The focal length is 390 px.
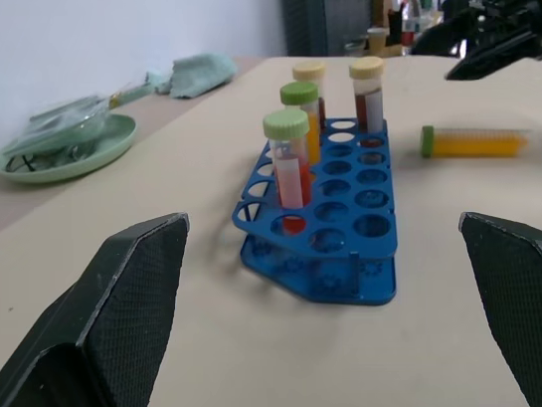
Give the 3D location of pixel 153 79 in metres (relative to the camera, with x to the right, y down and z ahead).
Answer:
(-0.247, -0.261, 0.824)

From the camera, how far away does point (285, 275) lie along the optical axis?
307 millimetres

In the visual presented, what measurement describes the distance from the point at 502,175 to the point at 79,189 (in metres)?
0.489

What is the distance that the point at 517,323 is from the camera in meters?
0.077

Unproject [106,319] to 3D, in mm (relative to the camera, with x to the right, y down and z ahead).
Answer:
(-26, 19, 64)

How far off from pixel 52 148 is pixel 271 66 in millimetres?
492

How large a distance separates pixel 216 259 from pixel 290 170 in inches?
4.14

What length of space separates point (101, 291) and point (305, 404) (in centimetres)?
19.2

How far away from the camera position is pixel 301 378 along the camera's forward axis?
0.775ft

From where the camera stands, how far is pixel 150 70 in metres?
0.851

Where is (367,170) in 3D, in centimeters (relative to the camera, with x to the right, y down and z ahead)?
(8.7, -2.9, 35.0)

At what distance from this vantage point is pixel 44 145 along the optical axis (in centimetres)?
52.2

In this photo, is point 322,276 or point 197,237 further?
point 197,237

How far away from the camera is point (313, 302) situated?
0.286 meters

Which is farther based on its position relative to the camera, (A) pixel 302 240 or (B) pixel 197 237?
(B) pixel 197 237

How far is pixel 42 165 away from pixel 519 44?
0.572m

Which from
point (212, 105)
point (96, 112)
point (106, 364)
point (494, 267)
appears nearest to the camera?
point (106, 364)

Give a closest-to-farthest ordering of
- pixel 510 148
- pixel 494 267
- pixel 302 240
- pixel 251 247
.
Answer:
pixel 494 267, pixel 302 240, pixel 251 247, pixel 510 148

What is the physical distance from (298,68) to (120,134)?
12.76 inches

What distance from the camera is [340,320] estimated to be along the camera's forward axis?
0.268 metres

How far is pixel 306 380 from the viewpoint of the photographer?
0.771 feet

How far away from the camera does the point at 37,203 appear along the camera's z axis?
0.482 metres

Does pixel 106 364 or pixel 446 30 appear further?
pixel 446 30
